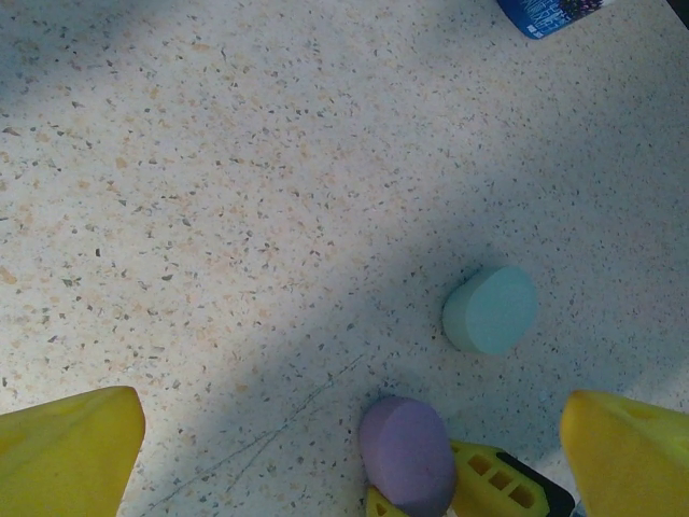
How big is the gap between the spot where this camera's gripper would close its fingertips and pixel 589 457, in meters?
0.049

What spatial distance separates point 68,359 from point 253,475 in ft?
0.304

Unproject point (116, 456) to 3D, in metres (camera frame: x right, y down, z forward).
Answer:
(-0.047, 0.041, 0.086)

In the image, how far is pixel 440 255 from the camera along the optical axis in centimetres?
25.0

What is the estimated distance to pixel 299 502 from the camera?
19.6cm

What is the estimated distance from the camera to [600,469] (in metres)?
0.080

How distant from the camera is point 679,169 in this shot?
387mm

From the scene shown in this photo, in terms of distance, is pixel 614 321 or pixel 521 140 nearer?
pixel 521 140

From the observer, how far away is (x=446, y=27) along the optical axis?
27.4cm

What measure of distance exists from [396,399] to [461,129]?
17.1cm

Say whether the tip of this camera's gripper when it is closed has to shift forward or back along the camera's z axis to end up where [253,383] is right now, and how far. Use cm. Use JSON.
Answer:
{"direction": "forward", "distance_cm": 10.0}

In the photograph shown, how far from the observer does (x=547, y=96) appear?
31.2 cm

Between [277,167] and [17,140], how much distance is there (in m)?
0.106

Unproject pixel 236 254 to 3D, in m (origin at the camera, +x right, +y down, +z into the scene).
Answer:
(-0.051, -0.001, 0.197)

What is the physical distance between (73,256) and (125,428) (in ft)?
0.350

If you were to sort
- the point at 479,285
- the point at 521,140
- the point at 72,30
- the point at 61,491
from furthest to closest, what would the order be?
the point at 521,140
the point at 479,285
the point at 72,30
the point at 61,491

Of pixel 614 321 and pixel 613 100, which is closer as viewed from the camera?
pixel 614 321

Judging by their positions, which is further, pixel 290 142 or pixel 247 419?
pixel 290 142

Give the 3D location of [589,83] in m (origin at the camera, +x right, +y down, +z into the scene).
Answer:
(0.200, -0.142, 0.339)

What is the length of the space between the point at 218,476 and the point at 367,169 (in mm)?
168

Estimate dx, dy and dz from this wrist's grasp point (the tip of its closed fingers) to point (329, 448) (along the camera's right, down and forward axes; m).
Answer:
(-0.008, 0.060, 0.113)

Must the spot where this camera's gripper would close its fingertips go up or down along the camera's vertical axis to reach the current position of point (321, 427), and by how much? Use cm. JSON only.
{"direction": "down", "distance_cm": 4.9}

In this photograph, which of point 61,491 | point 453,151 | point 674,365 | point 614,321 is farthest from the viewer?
point 674,365

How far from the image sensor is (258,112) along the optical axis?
0.688 ft

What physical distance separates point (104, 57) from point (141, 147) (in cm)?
4.1

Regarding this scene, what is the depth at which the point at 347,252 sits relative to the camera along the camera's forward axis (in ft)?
0.730

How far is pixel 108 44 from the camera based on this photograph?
182mm
